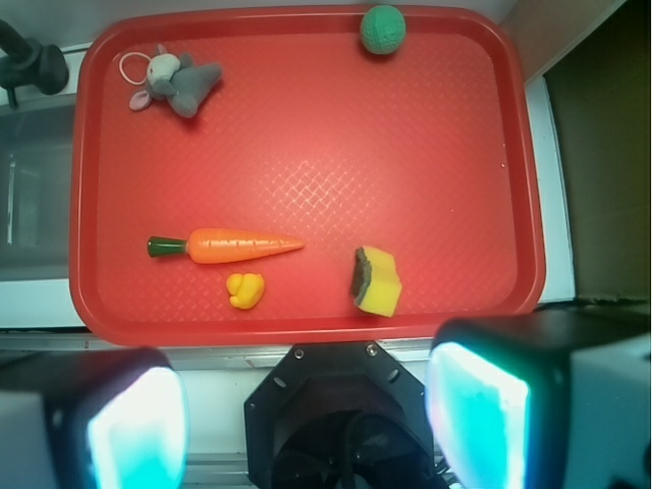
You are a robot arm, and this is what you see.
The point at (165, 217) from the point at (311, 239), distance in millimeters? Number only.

130

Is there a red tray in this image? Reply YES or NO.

YES.

